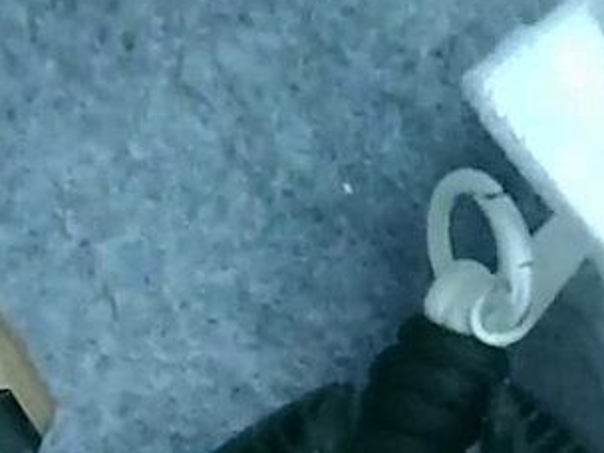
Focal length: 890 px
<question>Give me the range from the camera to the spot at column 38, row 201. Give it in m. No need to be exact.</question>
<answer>0.15 meters</answer>
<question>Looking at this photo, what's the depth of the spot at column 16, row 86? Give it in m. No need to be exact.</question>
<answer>0.15 meters</answer>
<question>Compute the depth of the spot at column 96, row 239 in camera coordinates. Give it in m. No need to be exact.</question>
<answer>0.15 meters</answer>
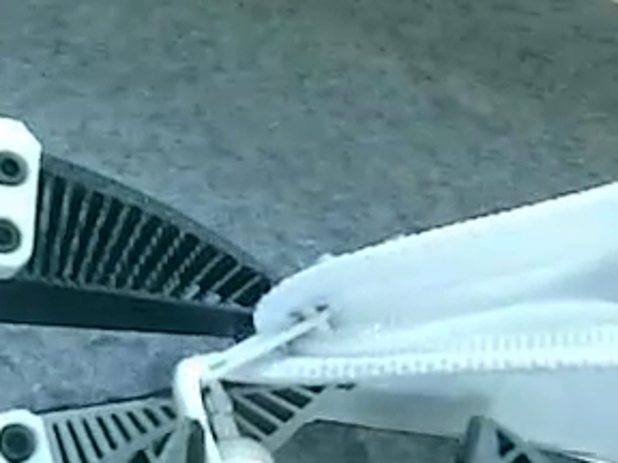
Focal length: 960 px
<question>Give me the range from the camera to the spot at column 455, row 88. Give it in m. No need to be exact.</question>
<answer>0.45 meters</answer>
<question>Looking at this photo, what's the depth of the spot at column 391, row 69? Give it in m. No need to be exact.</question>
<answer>0.45 meters</answer>
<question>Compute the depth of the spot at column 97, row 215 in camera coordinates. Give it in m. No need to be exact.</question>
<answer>0.16 meters</answer>
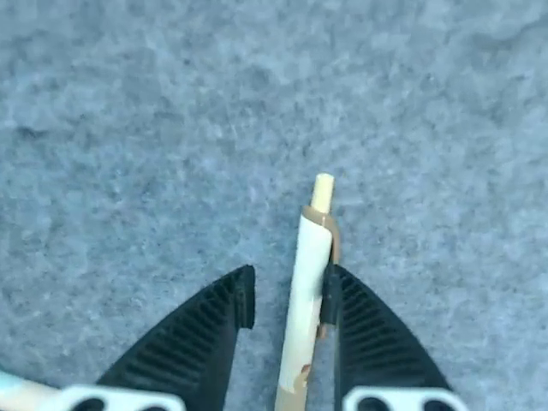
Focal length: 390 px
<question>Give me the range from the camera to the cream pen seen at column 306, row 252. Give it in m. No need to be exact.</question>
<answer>0.12 meters</answer>
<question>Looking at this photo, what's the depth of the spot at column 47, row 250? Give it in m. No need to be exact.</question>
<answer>0.13 meters</answer>
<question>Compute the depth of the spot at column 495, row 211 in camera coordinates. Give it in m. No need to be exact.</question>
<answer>0.12 meters</answer>
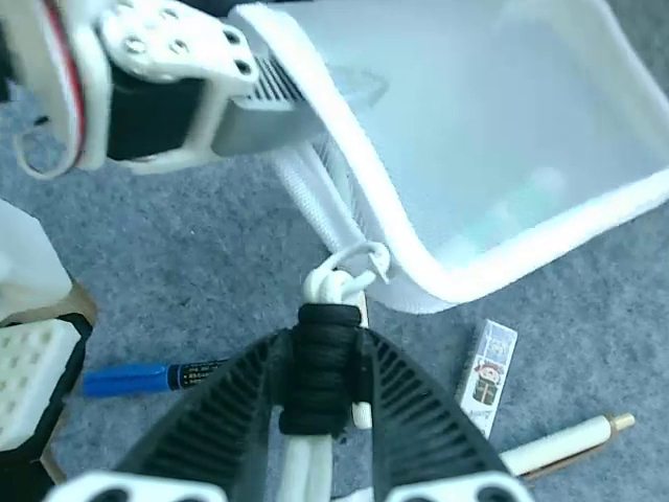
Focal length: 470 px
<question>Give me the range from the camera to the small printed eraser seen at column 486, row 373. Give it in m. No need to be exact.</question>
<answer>0.21 meters</answer>
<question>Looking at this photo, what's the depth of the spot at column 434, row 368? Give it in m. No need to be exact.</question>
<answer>0.23 meters</answer>
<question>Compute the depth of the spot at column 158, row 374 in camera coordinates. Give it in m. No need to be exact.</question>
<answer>0.21 meters</answer>
